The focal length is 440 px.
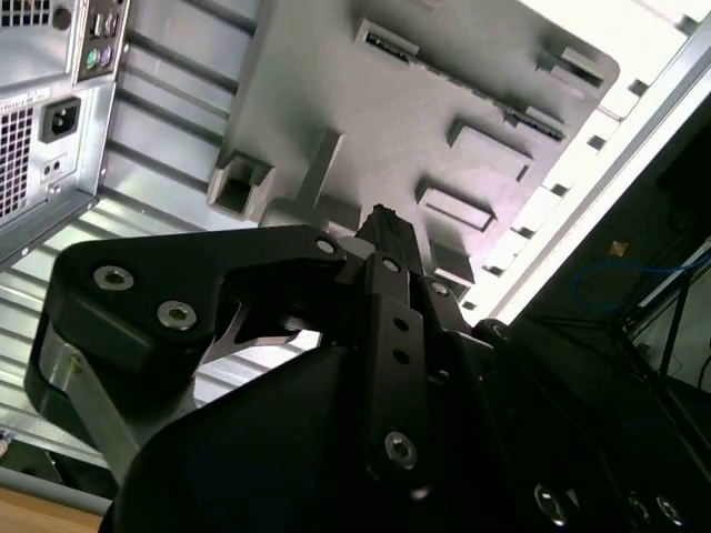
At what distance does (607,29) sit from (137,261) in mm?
300

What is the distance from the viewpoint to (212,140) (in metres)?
0.316

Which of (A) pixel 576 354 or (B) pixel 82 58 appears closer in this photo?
(B) pixel 82 58

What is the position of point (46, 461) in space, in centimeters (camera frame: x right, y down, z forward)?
(-123.8, 79.8, 174.8)

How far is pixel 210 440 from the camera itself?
0.062 metres

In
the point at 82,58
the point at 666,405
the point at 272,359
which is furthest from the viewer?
the point at 666,405

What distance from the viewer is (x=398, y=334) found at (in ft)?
0.307

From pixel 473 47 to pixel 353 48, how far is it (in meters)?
0.074

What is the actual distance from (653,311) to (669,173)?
14.39 inches

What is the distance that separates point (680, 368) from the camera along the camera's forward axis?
1313 mm

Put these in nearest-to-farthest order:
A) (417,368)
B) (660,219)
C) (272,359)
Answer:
(417,368) < (272,359) < (660,219)

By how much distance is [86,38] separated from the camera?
9.37 inches

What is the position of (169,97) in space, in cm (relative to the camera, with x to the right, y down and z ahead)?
(-12.8, -11.5, 30.2)

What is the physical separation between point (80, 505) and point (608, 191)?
1.037m

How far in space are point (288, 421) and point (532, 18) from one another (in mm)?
281

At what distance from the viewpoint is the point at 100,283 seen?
0.075 metres

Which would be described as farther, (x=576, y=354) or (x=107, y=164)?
(x=576, y=354)

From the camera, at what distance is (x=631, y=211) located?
3.773 ft

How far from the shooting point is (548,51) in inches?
10.55

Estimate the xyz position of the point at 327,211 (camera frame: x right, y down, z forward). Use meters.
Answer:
(-0.018, -0.035, 0.303)

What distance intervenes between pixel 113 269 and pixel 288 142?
0.796 ft

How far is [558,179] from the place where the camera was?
314 millimetres

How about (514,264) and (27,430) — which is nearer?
(514,264)
